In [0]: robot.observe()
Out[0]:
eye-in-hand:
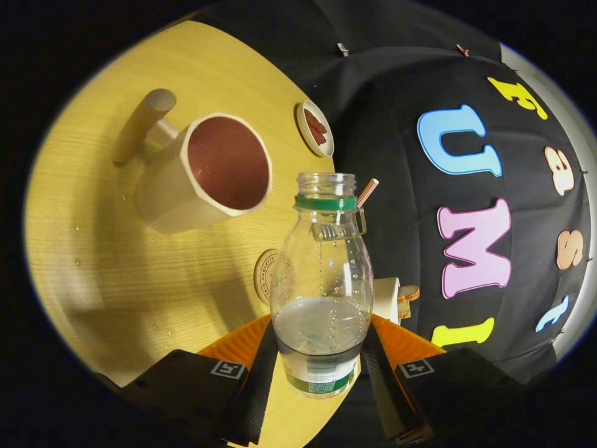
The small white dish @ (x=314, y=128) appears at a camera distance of 0.540 meters.
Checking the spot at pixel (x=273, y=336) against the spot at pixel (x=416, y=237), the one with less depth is the spot at pixel (x=273, y=336).
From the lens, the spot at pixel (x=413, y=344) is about 0.079 meters away.
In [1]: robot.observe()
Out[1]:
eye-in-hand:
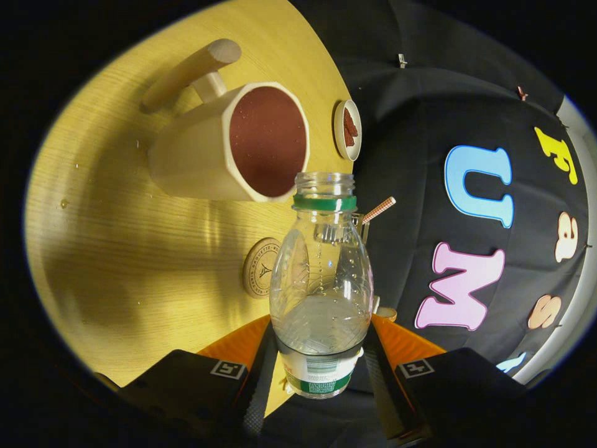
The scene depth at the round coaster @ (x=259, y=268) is 0.249 meters.
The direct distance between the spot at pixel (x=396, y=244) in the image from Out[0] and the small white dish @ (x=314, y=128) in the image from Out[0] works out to 0.491 meters.
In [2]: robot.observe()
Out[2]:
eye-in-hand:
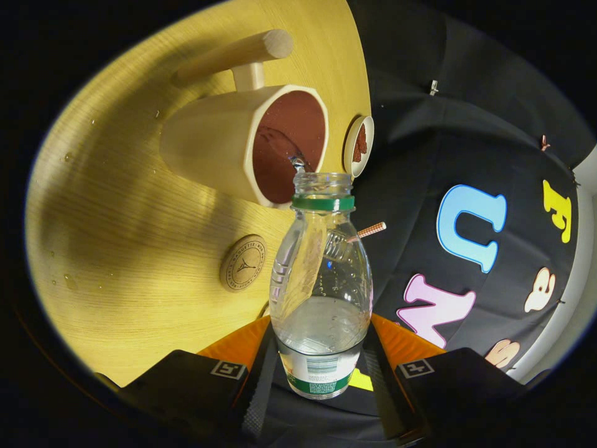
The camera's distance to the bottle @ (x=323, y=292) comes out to 0.095 meters.
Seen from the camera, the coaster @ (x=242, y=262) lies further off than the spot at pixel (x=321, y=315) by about 0.157 meters.
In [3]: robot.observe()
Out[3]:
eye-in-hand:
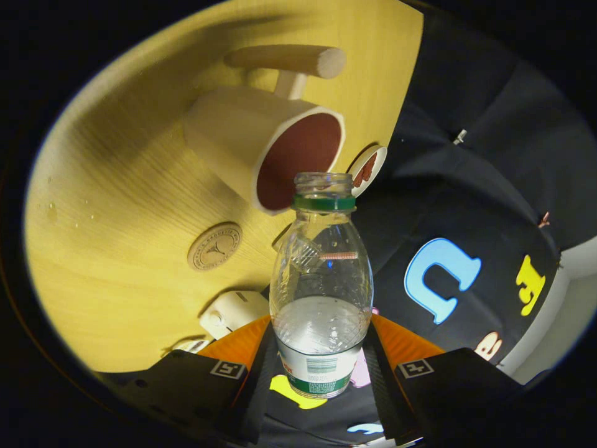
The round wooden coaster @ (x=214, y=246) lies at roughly 0.261 meters from the camera.
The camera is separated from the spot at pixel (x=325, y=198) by 0.094 meters.
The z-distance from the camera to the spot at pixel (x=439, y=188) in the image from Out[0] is 0.535 meters.
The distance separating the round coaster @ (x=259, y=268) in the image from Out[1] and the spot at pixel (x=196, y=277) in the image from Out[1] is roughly 0.089 meters.
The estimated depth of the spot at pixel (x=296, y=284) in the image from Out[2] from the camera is 0.098 meters.
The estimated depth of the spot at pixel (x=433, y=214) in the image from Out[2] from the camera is 0.582 meters.
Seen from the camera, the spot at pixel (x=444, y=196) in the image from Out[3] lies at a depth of 0.680 meters.
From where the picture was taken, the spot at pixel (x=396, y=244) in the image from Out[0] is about 0.610 meters away.
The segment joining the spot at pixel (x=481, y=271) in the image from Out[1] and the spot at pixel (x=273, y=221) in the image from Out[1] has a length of 0.677 meters.
